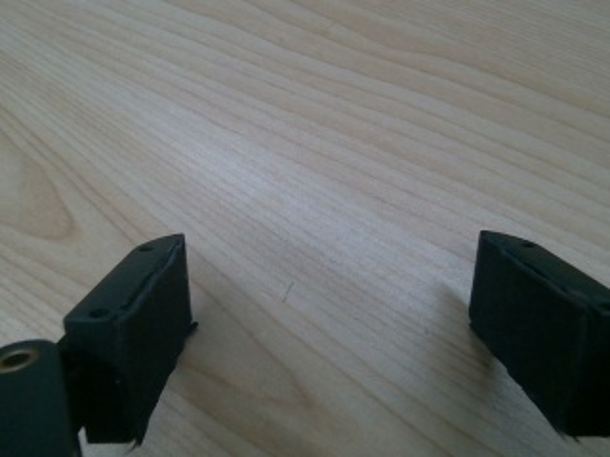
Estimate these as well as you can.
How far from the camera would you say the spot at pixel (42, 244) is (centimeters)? About 11.4 centimeters.
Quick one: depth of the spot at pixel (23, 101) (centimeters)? Somewhere near 14.1 centimeters.
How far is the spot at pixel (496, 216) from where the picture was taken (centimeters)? I'd say 12.2 centimeters.
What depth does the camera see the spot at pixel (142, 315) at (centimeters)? I'd estimate 6.7 centimeters.
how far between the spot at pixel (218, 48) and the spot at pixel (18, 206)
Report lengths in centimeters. It's about 8.9 centimeters.
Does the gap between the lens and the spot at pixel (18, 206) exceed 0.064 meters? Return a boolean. true
